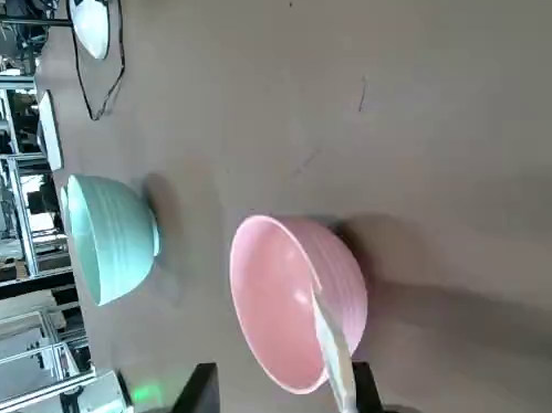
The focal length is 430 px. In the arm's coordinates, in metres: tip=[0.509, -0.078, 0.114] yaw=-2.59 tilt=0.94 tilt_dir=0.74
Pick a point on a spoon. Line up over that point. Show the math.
Spoon: at (330, 342)
Spot straight below the gripper: (334, 356)
Error right in the picture ≈ -0.007 m
Error up in the picture ≈ 0.002 m
Picture right, in the arm's axes = (cos(yaw), sin(yaw)) = (cos(-2.59), sin(-2.59)) = (-0.852, -0.524)
Picture up, in the arm's axes = (-sin(yaw), cos(yaw)) = (0.524, -0.852)
Move = error right × picture right + error up × picture up = -0.007 × (-0.852, -0.524) + 0.002 × (0.524, -0.852) = (0.007, 0.002) m
New position = tip + move = (0.509, -0.078) + (0.007, 0.002) = (0.516, -0.076) m
Length of the move = √(0.007² + 0.002²) = 0.007 m
Lined up already (within 0.02 m)? 0.007 < 0.02, so yes
